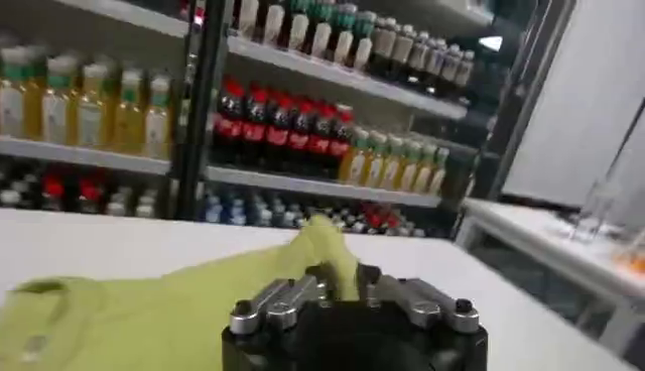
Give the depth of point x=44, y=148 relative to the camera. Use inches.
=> About 30.5 inches
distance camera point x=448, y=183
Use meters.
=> About 1.297 meters
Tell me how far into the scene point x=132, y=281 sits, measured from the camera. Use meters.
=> About 0.306 meters
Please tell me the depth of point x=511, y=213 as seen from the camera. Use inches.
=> About 45.0 inches
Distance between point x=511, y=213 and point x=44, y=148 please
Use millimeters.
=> About 1366 millimeters
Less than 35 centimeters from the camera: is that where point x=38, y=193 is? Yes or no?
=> No
